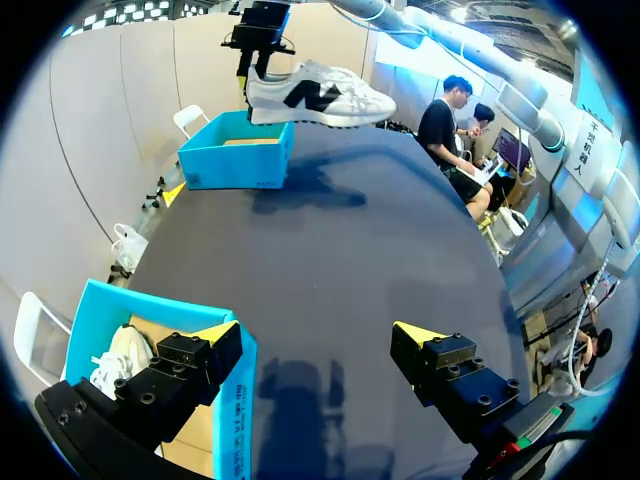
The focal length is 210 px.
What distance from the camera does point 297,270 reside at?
414mm

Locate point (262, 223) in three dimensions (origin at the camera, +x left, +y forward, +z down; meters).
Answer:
(0.131, 0.487, -0.051)

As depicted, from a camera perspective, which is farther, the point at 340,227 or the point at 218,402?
the point at 340,227

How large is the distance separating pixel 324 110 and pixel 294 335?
394 millimetres

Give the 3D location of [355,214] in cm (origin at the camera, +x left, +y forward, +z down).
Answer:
(-9.6, 53.3, -7.8)

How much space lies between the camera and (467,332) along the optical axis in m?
0.339

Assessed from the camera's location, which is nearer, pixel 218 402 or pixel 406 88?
pixel 218 402

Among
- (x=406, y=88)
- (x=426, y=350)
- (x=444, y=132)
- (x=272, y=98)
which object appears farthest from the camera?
(x=406, y=88)

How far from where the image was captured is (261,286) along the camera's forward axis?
0.385 m

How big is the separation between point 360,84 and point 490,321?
583 millimetres

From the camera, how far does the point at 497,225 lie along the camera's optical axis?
1309 mm

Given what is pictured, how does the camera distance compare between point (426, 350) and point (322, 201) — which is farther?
point (322, 201)

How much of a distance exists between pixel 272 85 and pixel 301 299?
1.280 ft

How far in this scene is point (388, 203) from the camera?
0.577 meters

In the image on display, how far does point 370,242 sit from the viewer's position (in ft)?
1.561

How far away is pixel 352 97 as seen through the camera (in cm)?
30.6

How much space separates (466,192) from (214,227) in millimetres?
1547

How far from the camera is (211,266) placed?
1.312 ft

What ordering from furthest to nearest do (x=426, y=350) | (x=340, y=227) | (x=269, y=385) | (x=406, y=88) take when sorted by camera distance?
(x=406, y=88) > (x=340, y=227) > (x=269, y=385) > (x=426, y=350)

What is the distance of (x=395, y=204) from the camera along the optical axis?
0.578m

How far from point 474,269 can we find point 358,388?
1.388ft

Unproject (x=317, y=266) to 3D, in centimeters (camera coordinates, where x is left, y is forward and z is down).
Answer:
(0.1, 42.3, 4.3)

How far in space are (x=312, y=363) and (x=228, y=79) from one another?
2.913 m
